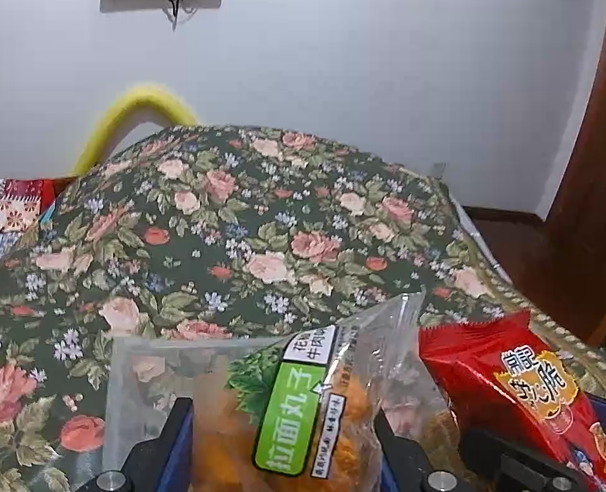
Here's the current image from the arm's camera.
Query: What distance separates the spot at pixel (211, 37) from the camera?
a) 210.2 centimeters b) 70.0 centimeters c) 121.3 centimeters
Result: c
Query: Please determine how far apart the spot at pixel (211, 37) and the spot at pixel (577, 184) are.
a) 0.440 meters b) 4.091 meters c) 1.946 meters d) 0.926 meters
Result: c
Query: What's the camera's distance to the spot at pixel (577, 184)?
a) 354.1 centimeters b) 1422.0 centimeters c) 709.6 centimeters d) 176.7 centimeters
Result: d
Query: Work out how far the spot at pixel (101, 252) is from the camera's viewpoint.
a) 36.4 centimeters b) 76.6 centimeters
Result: a
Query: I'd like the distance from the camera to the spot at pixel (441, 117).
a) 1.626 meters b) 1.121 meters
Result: a
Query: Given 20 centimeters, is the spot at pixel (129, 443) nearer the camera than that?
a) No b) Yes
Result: b
